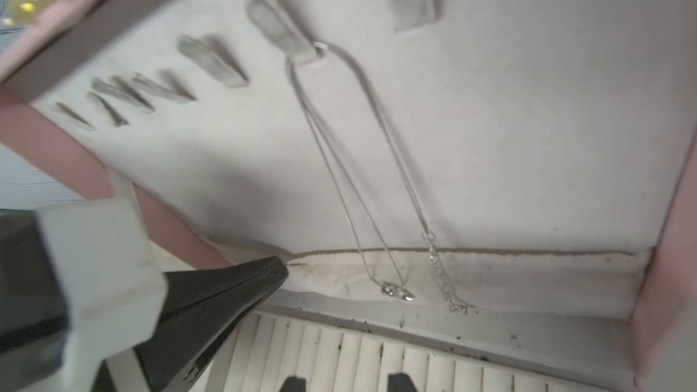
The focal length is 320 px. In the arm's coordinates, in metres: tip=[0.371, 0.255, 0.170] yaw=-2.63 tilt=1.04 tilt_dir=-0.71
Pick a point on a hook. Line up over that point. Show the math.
Hook: at (282, 21)
Where the gripper would land: (436, 378)
Offset right in the image ≈ 0.019 m, after correcting for the viewing angle (in raw pixels, the point is left of the landing spot)
Offset up in the image ≈ 0.064 m
Image right, in the arm's axes = (cos(yaw), sin(yaw)) = (cos(-2.63), sin(-2.63)) = (-0.872, -0.490)
Image up, in the arm's axes = (-sin(yaw), cos(yaw)) = (0.490, -0.872)
Move = offset right × image right + offset up × image up = 0.019 × (-0.872, -0.490) + 0.064 × (0.490, -0.872) = (0.015, -0.065) m
New position = tip + move = (0.371, 0.255) + (0.015, -0.065) = (0.386, 0.190) m
Distance to move = √(0.015² + (-0.065)²) = 0.067 m
Lined up before the move (within 0.02 m)? 0.067 ≥ 0.02, so no
